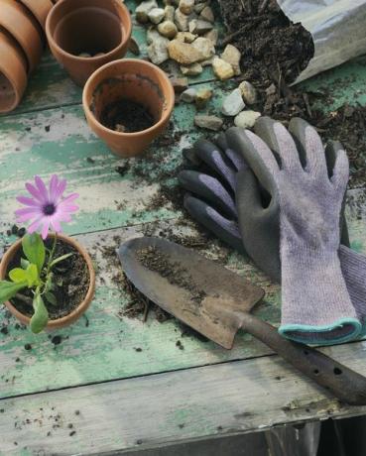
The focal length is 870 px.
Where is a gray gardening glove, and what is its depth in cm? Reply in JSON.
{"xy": [305, 229], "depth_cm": 85.7}
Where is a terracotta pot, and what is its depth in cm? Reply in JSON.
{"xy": [134, 90], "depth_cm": 91.9}
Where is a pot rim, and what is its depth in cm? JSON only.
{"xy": [120, 62], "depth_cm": 88.7}
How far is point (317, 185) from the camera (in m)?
0.87
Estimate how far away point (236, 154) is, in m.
0.89
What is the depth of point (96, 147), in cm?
93.3
